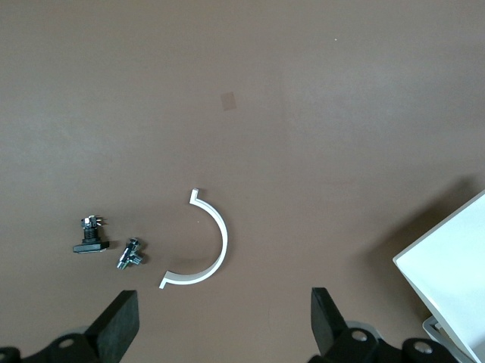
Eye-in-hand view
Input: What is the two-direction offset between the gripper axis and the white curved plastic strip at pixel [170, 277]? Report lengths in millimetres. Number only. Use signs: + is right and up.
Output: (-127, -143)
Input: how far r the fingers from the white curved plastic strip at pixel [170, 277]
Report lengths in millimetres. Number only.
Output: 412
